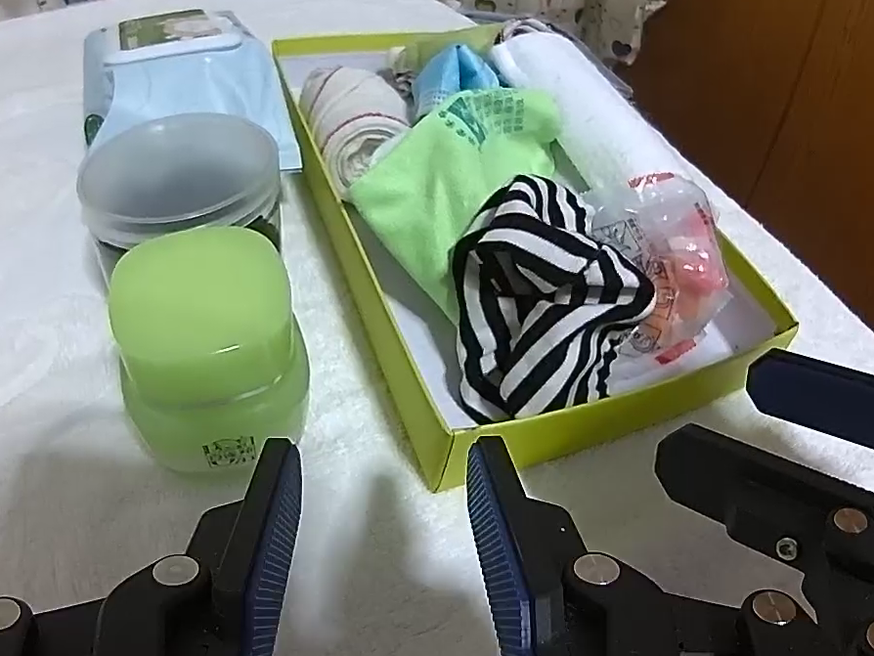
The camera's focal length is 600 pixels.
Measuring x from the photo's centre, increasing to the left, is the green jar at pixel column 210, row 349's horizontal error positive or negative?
positive
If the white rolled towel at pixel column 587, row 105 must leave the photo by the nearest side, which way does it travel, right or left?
right
